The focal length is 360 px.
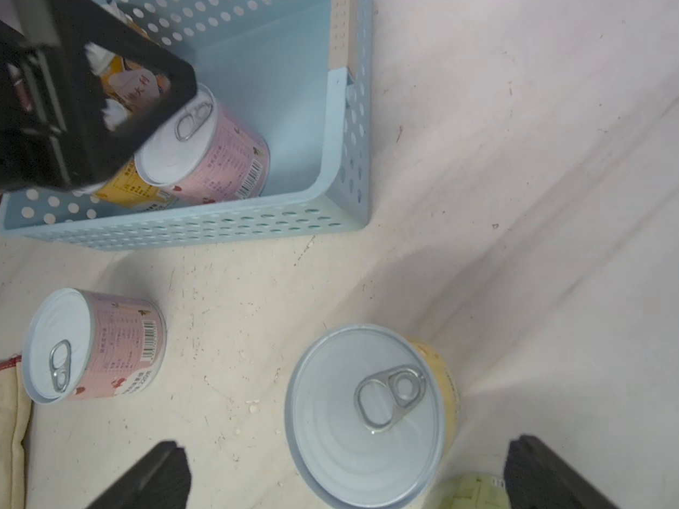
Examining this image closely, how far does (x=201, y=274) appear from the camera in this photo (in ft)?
1.00

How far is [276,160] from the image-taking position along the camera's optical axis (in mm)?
296

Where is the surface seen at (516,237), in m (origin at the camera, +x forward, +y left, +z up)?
(0.211, -0.103, 0.009)

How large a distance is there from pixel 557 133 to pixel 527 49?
0.198ft

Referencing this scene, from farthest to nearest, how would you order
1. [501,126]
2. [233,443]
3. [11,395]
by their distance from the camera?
[11,395]
[233,443]
[501,126]

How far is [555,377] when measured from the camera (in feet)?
0.61

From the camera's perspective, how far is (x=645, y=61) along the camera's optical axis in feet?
0.67

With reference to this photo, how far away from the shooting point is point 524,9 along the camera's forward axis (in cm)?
24.0

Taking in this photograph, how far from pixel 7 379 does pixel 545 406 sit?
457mm

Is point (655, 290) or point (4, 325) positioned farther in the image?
point (4, 325)

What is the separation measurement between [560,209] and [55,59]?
0.802 ft

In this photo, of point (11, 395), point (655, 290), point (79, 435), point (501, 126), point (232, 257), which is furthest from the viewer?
point (11, 395)

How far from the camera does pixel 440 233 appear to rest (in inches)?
9.02

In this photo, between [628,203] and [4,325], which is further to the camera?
[4,325]

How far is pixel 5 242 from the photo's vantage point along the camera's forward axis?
449mm

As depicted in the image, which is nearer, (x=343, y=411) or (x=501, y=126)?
(x=343, y=411)

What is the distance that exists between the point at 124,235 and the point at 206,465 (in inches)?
6.59

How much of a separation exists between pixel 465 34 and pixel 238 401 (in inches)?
11.40

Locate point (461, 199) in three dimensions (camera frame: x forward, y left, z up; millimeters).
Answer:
(228, -77, 32)

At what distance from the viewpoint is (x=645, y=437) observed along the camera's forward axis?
0.17 metres

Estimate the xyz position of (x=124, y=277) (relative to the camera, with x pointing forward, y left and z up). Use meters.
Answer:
(0.345, 0.202, -0.020)

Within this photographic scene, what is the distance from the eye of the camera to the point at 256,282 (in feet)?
0.92

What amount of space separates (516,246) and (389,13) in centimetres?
19.7
